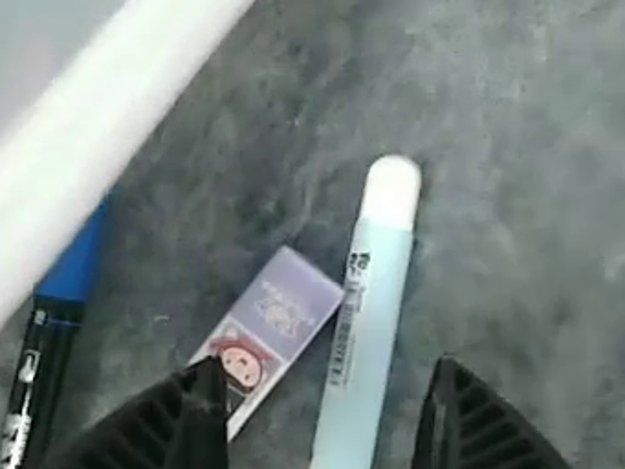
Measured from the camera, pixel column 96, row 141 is 0.121 meters away.
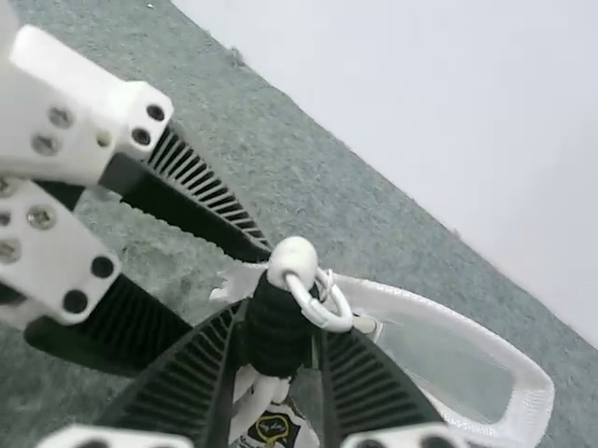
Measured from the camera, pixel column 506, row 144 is 0.459 meters away.
